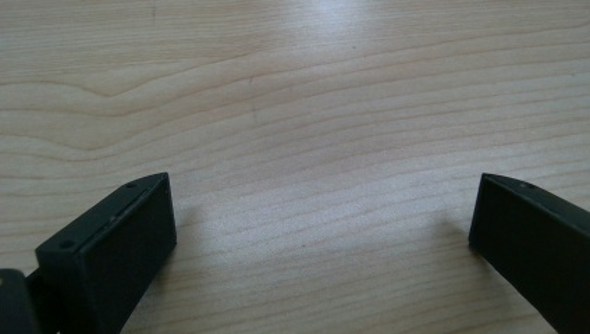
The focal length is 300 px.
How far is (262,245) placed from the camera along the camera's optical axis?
3.75 inches

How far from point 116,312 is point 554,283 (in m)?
0.09

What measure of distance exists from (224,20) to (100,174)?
0.288 feet

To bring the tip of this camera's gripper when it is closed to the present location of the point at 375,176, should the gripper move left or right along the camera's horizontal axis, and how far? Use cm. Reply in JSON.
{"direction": "right", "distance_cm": 1.8}

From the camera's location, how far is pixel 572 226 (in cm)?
5.9

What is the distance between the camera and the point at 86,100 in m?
0.12

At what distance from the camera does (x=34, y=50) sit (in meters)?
0.13

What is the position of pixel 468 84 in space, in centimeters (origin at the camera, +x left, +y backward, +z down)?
(-7.2, -12.4, -3.4)

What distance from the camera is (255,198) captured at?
102 millimetres

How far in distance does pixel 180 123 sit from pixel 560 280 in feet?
0.39

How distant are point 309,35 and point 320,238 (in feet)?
0.30

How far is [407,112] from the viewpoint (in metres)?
0.12

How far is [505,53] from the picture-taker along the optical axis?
132 mm

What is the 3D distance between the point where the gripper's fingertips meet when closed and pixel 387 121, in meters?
0.04

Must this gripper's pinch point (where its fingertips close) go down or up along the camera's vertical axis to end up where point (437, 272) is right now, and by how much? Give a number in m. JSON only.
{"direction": "down", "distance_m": 0.026}

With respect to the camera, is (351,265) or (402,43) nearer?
(351,265)

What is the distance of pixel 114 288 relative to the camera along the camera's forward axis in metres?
0.06

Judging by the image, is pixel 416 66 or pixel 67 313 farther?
pixel 416 66

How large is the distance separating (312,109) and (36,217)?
4.04 inches

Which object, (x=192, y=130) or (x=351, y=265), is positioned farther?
(x=192, y=130)

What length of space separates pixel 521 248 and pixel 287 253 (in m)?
0.06

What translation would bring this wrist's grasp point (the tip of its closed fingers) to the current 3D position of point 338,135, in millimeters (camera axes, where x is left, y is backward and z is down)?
(-6, -1, -18)

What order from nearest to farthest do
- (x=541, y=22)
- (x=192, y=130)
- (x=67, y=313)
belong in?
(x=67, y=313), (x=192, y=130), (x=541, y=22)

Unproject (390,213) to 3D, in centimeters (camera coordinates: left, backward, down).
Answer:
(-3.2, -10.0, 1.6)

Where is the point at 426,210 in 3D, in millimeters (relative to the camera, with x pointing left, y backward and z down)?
(-44, -100, 15)

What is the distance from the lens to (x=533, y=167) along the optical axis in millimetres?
107

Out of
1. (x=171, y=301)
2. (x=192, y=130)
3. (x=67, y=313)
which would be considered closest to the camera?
(x=67, y=313)
